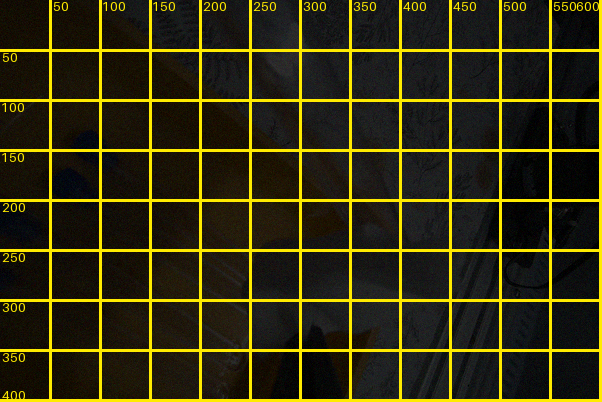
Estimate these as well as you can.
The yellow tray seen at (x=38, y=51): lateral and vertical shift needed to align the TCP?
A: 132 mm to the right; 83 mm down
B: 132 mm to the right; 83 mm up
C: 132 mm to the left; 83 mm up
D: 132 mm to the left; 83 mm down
C
